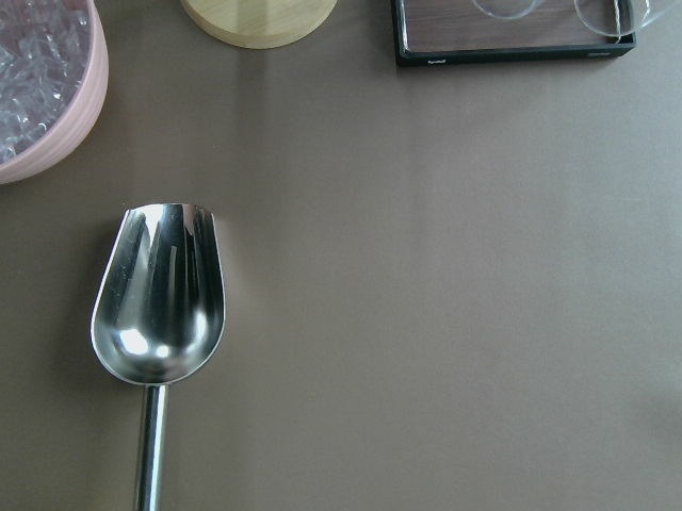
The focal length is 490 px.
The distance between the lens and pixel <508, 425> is 0.411 metres.
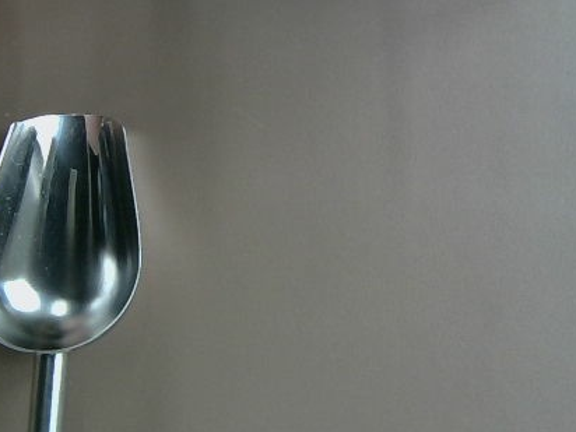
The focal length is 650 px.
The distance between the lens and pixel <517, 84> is 0.427 metres.
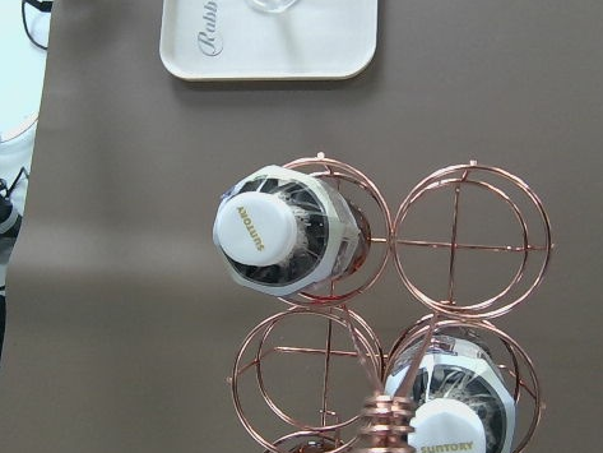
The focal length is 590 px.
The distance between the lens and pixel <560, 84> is 0.556 metres.
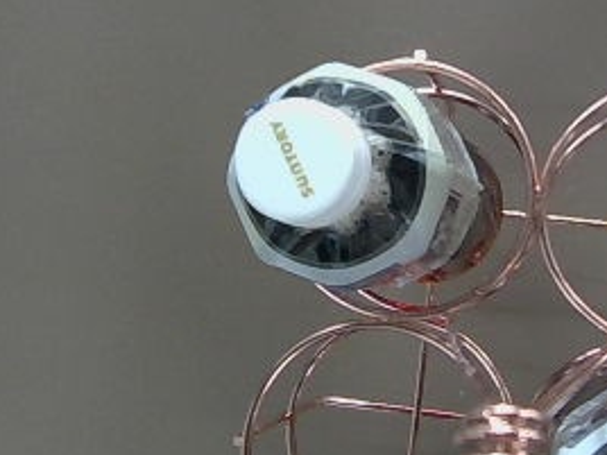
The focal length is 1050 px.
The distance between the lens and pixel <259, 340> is 0.529 metres.
